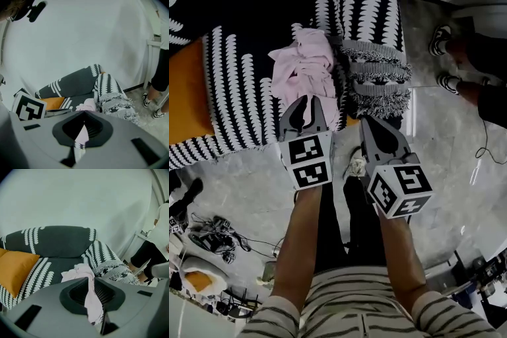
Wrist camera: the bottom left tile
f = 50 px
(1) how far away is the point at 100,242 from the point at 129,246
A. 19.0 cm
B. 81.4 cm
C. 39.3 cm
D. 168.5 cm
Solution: B
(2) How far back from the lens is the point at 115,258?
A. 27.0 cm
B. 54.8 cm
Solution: A
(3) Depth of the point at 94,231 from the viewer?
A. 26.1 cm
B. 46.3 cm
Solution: B
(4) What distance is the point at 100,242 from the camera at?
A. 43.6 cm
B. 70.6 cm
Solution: A
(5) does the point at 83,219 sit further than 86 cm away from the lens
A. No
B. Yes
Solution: A
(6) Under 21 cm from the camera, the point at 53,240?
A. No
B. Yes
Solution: A
